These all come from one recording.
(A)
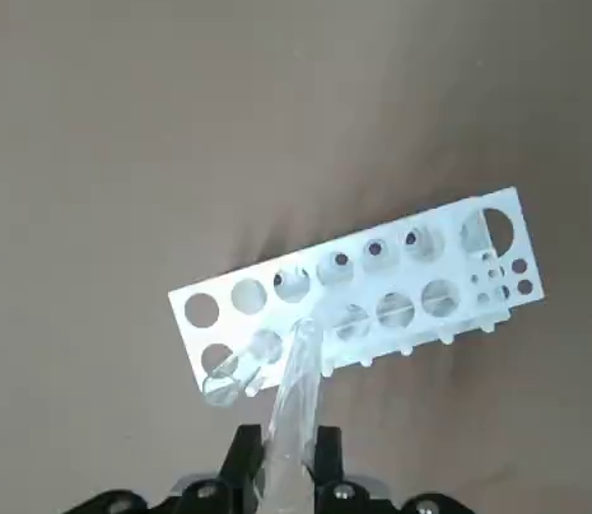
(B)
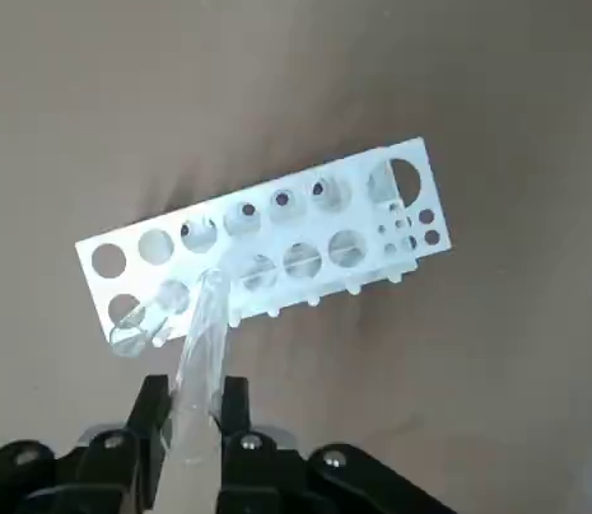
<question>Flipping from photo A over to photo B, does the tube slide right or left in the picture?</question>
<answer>Left</answer>
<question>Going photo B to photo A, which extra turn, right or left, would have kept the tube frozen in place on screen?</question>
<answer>Right</answer>
